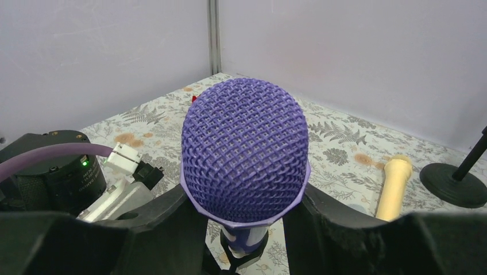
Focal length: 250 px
(1) the purple microphone at [246, 170], width
A rough figure will do. Say it as you would aloud.
Solution: Two inches.
(2) I need to know which of the long cream-yellow plastic microphone at [398, 168] and the purple microphone at [246, 170] is farther from the camera.
Solution: The long cream-yellow plastic microphone.
(3) How far apart, point to point, are the purple microphone at [246, 170] and the stand at [448, 180]? A rough figure will do. Say it as you would aloud.
Solution: Twenty-two inches.
